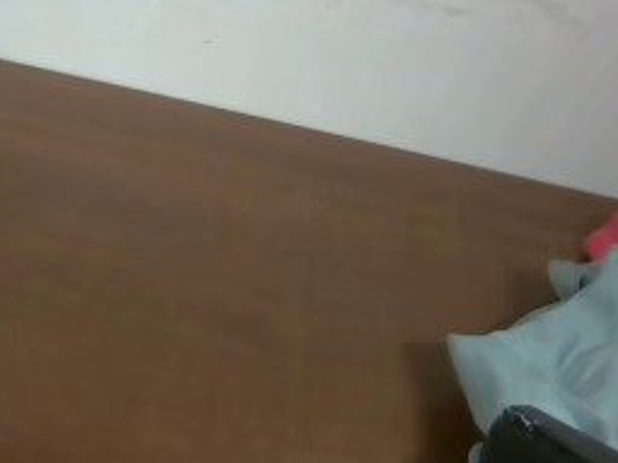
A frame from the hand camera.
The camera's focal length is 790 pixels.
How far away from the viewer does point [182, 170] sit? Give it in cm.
The camera is 52.2 centimeters from point [182, 170].
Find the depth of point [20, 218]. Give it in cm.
Close to 42.8 centimeters.
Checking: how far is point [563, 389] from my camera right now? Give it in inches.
Its depth is about 14.6 inches.
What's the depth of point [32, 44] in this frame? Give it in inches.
Around 23.7 inches.
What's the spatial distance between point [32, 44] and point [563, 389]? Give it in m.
~0.455 meters
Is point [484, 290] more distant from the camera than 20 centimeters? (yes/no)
yes
